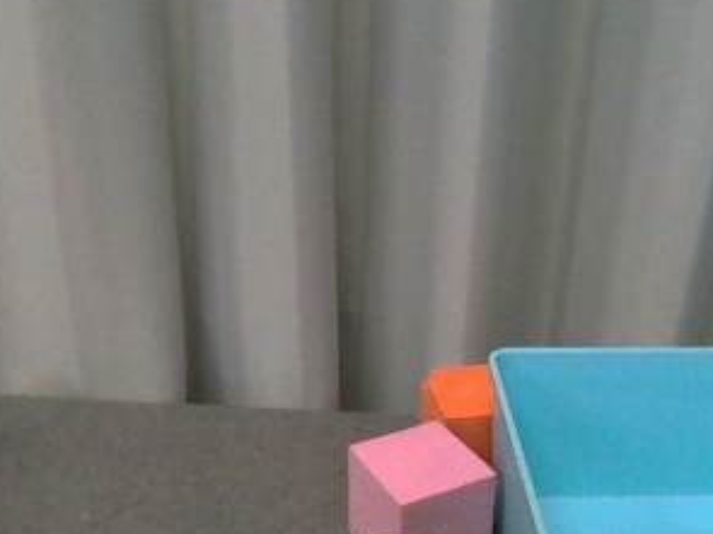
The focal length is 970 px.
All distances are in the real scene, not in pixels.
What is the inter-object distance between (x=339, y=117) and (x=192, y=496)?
0.26 meters

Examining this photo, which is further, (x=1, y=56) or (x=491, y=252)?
(x=491, y=252)

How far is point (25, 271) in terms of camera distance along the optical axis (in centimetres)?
67.2

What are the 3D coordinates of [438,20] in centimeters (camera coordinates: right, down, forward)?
(5.0, -14.8, 61.4)

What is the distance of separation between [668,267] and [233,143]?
293 mm

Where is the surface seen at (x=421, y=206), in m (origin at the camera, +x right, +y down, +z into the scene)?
(0.044, -0.039, 0.665)

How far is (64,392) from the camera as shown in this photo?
2.322ft

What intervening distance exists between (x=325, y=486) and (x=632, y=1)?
357 millimetres

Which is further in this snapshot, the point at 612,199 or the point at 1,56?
the point at 612,199

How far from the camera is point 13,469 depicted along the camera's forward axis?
613 mm

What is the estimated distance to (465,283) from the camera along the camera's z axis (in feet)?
2.16

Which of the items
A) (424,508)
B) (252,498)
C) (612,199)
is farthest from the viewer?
(612,199)

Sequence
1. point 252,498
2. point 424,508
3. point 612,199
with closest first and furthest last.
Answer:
point 424,508 < point 252,498 < point 612,199

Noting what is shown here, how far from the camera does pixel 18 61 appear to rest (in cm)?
60.5

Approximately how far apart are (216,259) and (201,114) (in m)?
0.10

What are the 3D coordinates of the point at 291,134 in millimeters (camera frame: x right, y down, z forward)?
(-41, -81, 611)

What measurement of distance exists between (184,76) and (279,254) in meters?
0.13

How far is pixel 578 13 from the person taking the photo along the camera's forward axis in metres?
0.65

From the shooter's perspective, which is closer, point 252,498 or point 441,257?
point 252,498

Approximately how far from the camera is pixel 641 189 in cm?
64.2

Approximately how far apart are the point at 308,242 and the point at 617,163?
212mm

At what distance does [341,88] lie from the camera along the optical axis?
638mm

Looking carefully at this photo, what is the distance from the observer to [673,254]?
636 millimetres
